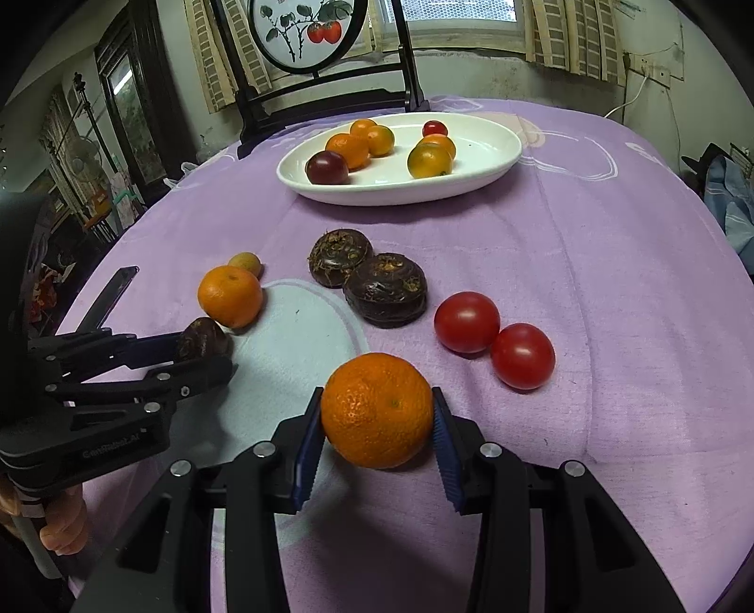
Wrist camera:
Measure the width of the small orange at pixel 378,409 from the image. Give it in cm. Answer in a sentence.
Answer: For the small orange at pixel 378,409, the width is 4.1 cm.
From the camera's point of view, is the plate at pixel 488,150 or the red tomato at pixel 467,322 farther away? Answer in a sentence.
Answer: Between the red tomato at pixel 467,322 and the plate at pixel 488,150, the more distant from the lens is the plate.
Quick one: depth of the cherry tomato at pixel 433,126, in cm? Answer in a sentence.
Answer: The camera sees the cherry tomato at pixel 433,126 at a depth of 28.3 cm.
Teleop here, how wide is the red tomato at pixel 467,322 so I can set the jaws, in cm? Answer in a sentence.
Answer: Measured across, the red tomato at pixel 467,322 comes to 3.1 cm.
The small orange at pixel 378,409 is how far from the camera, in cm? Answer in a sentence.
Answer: The small orange at pixel 378,409 appears at a camera distance of 9.3 cm.
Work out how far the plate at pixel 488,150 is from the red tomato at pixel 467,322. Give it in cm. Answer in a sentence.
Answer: The actual distance between the plate at pixel 488,150 and the red tomato at pixel 467,322 is close to 25.5 cm.
